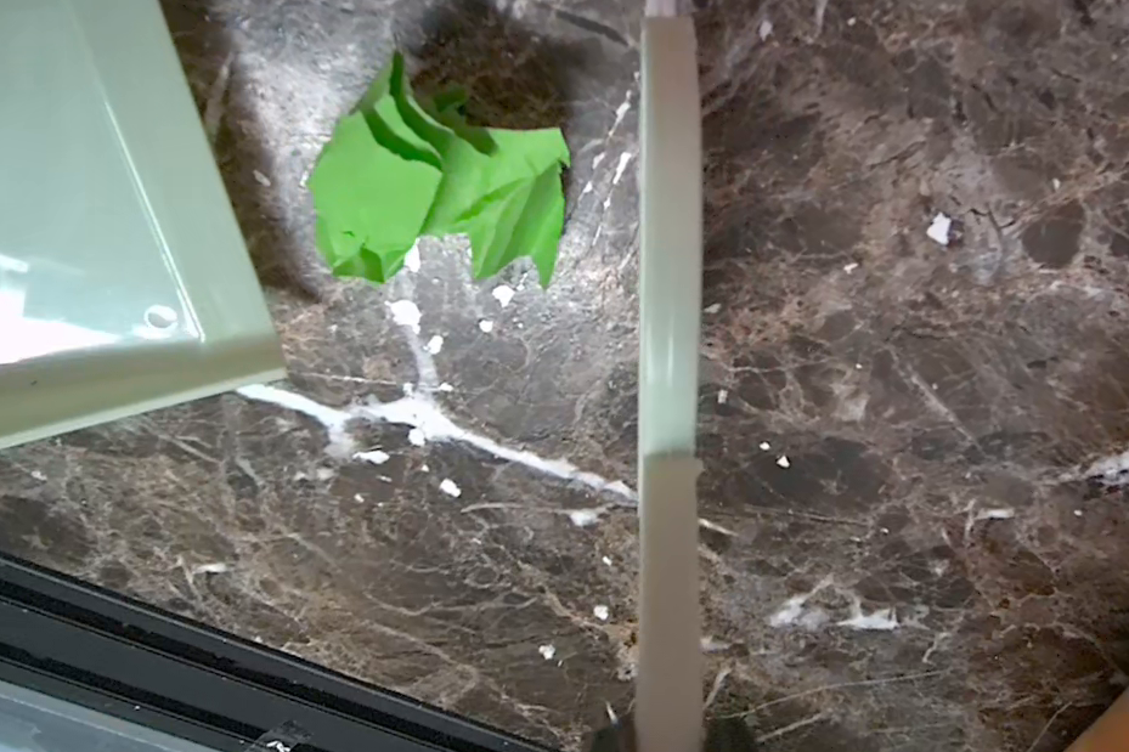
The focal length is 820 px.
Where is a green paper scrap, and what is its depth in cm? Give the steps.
Pixel: (413, 175)
Endpoints: (319, 157), (563, 197)
Size in the image = sqrt((563 - 319)^2 + (197 - 157)^2) = 247 px
Real size ≈ 5.4 cm
Distance = focal length * real size / size in the image = 820 * 5.4 / 247 = 17.9 cm
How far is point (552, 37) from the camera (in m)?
0.19
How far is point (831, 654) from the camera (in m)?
0.28
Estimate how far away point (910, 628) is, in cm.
27.7
